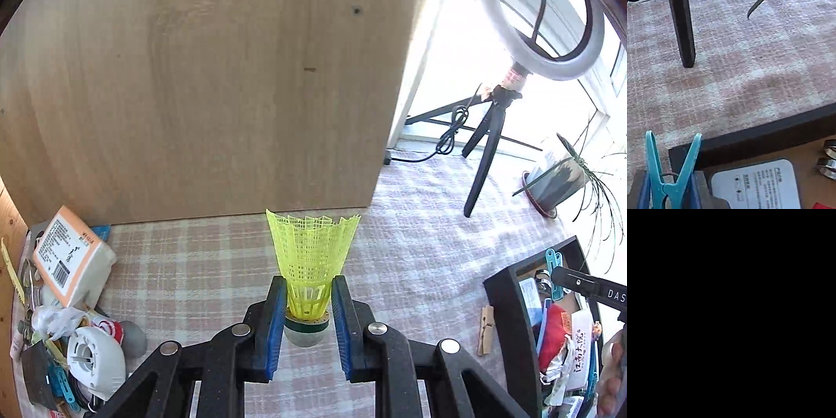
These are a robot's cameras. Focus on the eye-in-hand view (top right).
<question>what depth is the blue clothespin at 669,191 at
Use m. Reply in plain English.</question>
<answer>It's about 0.109 m away.</answer>
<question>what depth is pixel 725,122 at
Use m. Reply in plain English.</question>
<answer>It's about 0.223 m away.</answer>
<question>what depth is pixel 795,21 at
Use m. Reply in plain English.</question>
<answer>It's about 0.271 m away.</answer>
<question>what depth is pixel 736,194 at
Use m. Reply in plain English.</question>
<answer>It's about 0.173 m away.</answer>
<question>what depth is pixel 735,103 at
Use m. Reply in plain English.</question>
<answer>It's about 0.230 m away.</answer>
